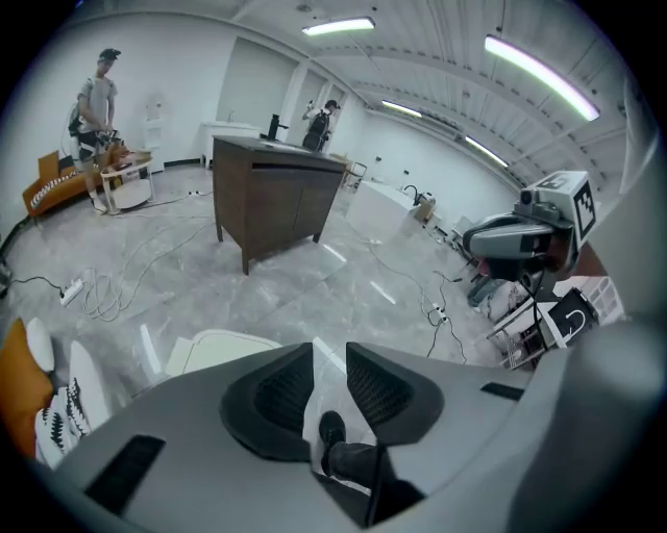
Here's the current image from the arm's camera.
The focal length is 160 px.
Need depth of the dark cabinet at (276, 192) from the camera. -> That's 74.9 cm.
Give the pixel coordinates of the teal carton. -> This photo doesn't show any teal carton.
Which has more distance from the camera: the surface at (203, 168) or the surface at (463, 338)? -> The surface at (203, 168).
I want to know how far the surface at (422, 293) is from the camera. -> 154.1 cm.
